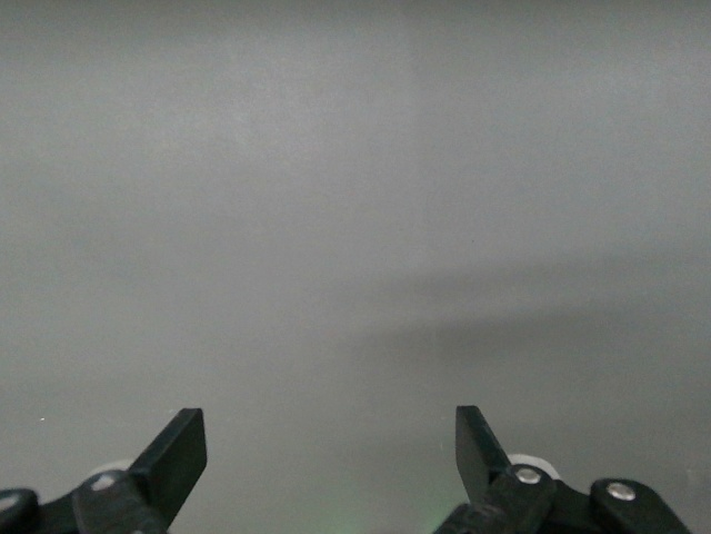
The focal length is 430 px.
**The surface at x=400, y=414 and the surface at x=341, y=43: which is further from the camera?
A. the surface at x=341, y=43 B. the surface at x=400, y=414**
B

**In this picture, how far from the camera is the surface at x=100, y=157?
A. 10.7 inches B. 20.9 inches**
B

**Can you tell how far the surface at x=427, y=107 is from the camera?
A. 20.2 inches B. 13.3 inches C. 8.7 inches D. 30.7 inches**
A

